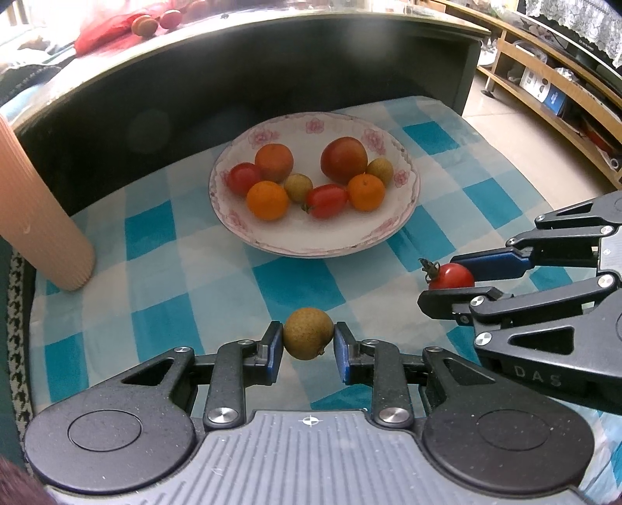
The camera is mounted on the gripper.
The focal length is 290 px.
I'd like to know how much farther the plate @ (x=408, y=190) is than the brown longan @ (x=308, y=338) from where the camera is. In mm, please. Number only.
89

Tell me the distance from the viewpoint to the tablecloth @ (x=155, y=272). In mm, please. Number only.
225

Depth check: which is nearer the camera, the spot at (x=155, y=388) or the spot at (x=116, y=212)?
spot at (x=155, y=388)

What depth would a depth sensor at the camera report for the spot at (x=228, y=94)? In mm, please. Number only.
248

